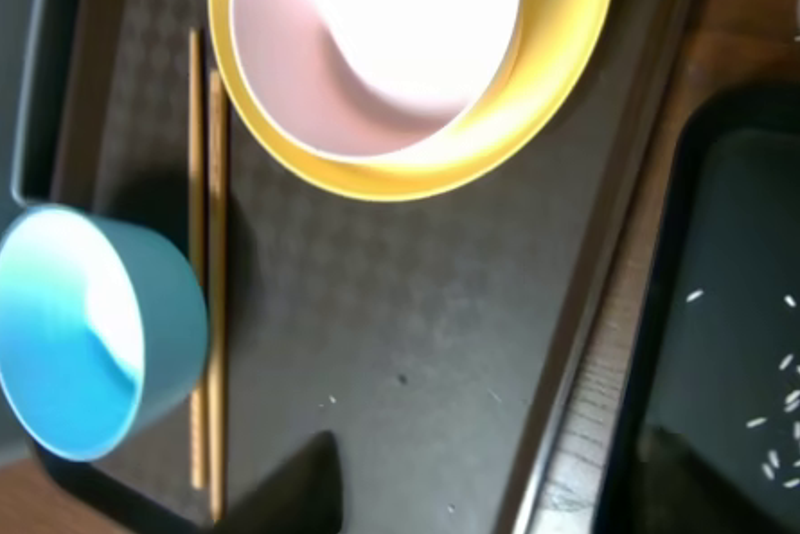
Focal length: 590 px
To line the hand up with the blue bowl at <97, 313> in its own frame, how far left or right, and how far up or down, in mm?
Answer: It's 220 mm to the left and 91 mm down in the gripper's frame.
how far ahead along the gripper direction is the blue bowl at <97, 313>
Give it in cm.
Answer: The blue bowl at <97, 313>: 21.5 cm.
